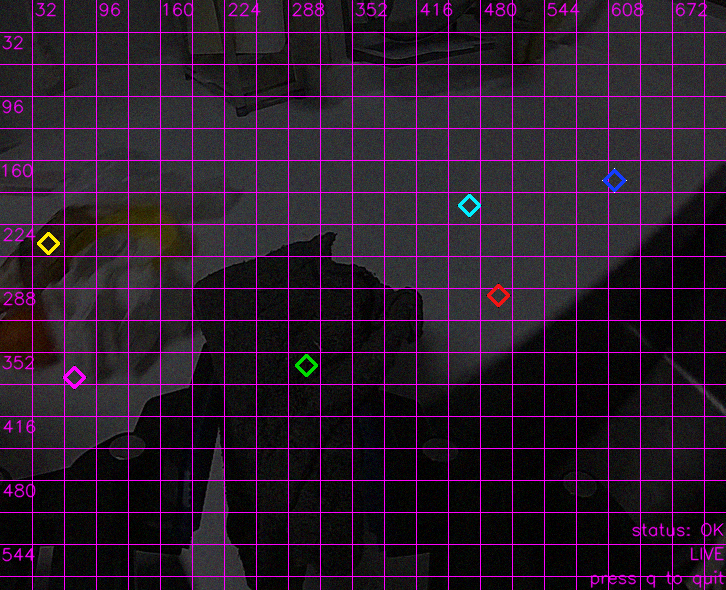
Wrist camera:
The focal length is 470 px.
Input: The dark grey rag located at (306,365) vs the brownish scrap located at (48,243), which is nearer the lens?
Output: The nearer to the camera, of the dark grey rag located at (306,365) and the brownish scrap located at (48,243), is the dark grey rag.
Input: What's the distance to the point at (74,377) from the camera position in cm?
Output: The camera is separated from the point at (74,377) by 20.8 cm.
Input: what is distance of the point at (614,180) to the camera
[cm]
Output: The point at (614,180) appears at a camera distance of 33.3 cm.
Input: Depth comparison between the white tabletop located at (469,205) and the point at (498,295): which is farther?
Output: In terms of distance to the camera, between the white tabletop located at (469,205) and the point at (498,295) the larger belongs to the white tabletop located at (469,205).
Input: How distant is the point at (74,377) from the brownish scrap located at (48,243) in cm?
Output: Taking depth into account, the brownish scrap located at (48,243) and the point at (74,377) are 9.2 cm apart.
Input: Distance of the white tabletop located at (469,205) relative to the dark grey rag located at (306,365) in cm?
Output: The 3D distance between the dark grey rag located at (306,365) and the white tabletop located at (469,205) comes to 23.4 cm.
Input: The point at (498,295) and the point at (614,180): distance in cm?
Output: The 3D distance between the point at (498,295) and the point at (614,180) comes to 18.1 cm.
